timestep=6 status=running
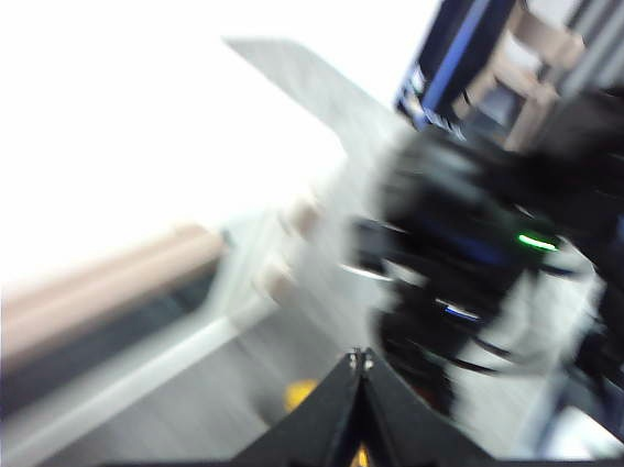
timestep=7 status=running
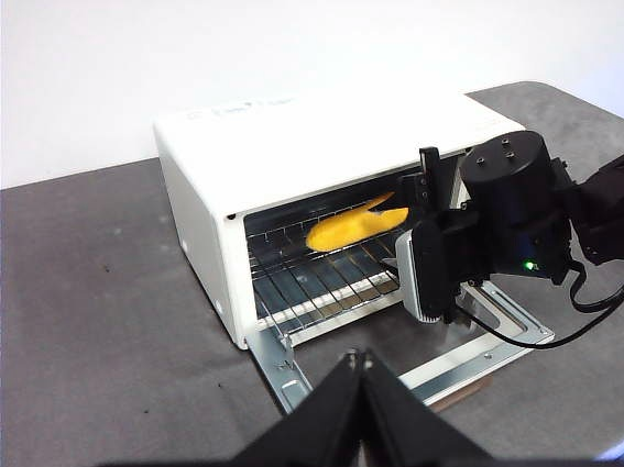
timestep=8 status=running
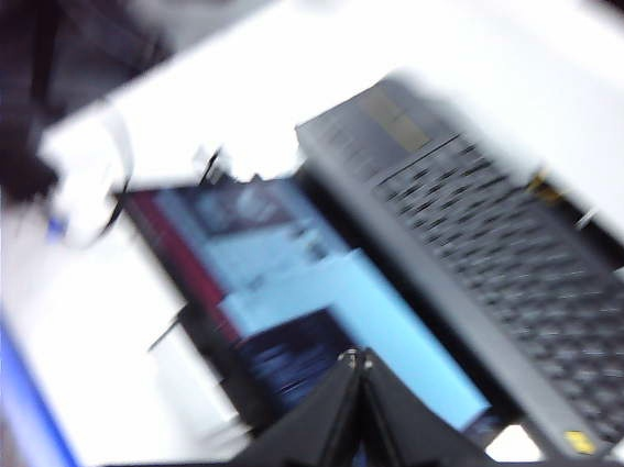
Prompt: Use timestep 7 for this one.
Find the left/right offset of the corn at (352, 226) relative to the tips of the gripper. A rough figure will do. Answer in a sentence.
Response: It's 1 cm to the left.

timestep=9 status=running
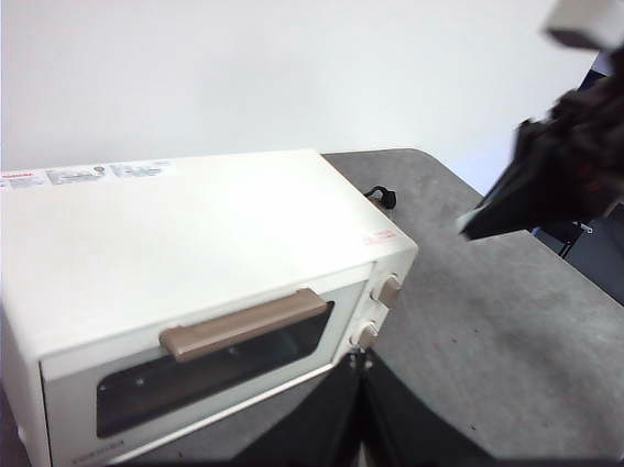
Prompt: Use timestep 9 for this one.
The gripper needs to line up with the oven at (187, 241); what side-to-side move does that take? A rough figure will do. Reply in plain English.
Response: 14 cm to the left to line up with the oven at (187, 241).

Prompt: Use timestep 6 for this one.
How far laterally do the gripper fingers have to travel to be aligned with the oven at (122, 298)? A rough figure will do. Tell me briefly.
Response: Close to 11 cm to the left.

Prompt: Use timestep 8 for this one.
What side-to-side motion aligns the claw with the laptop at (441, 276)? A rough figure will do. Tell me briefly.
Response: Just about 6 cm to the right.

